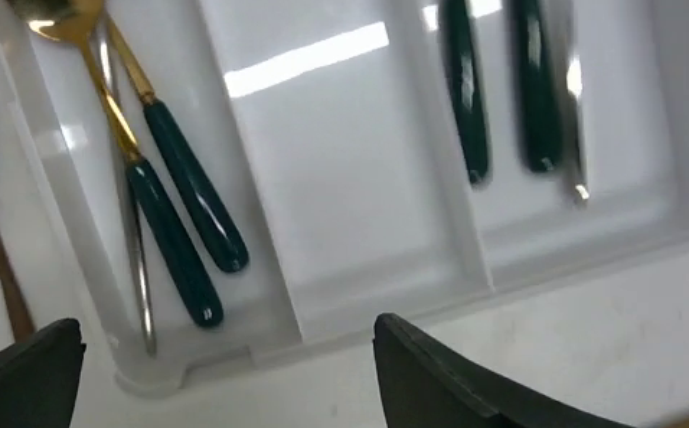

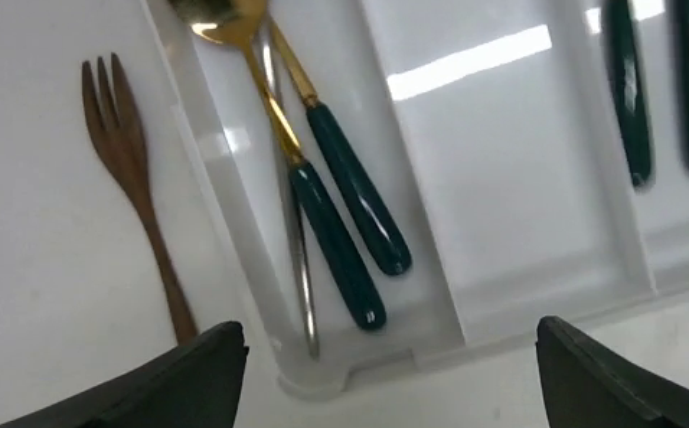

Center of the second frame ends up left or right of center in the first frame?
left

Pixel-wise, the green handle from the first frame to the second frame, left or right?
right

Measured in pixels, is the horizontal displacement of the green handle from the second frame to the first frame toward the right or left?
left

